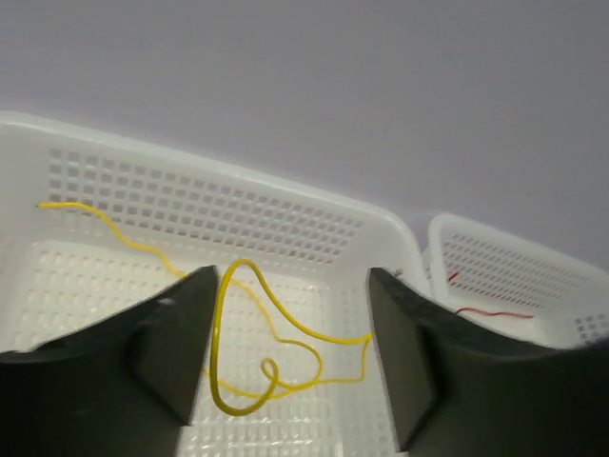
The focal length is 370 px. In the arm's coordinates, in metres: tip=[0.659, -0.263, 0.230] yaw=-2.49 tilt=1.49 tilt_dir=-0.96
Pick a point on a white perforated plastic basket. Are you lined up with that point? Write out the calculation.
White perforated plastic basket: pixel (210, 211)
Where the gripper would land if lowered straight down: (183, 373)
Gap right in the image ≈ -0.013 m (measured in the arm's xy plane; from this camera angle, the point appears right of the landing spot)
Gap up in the image ≈ 0.112 m
Image right, in the arm's axes = (cos(yaw), sin(yaw)) = (cos(-2.49), sin(-2.49)) = (-0.795, -0.606)
Image up, in the arm's axes = (-sin(yaw), cos(yaw)) = (0.606, -0.795)
Move = gap right × image right + gap up × image up = -0.013 × (-0.795, -0.606) + 0.112 × (0.606, -0.795) = (0.078, -0.081) m
New position = tip + move = (0.659, -0.263) + (0.078, -0.081) = (0.737, -0.344) m
Distance to move = √(0.078² + (-0.081)²) = 0.112 m
Lined up (within 0.02 m)? 0.112 ≥ 0.02, so no
